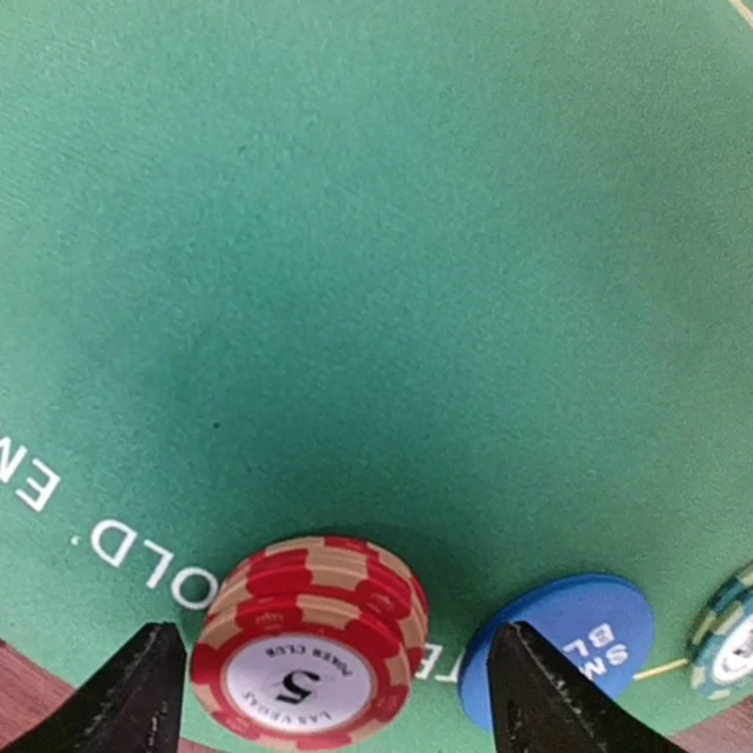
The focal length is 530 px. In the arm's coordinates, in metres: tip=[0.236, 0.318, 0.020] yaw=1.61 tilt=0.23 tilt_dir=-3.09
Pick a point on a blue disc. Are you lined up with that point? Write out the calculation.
Blue disc: at (593, 615)
Where the gripper would land: (336, 657)
Gap right in the picture ≈ 0.054 m
Gap up in the picture ≈ 0.002 m
Picture right, in the arm's axes = (cos(yaw), sin(yaw)) = (cos(1.61), sin(1.61)) = (-0.039, 0.999)
Picture up, in the arm's axes = (-sin(yaw), cos(yaw)) = (-0.999, -0.039)
Move = gap right · picture right + gap up · picture up = 0.054 · (-0.039, 0.999) + 0.002 · (-0.999, -0.039) = (-0.004, 0.054) m
Target = tip + move = (0.236, 0.318) + (-0.004, 0.054) = (0.232, 0.372) m
Distance to move = √((-0.004)² + 0.054²) = 0.054 m
Lined up (within 0.02 m)? 0.054 ≥ 0.02, so no
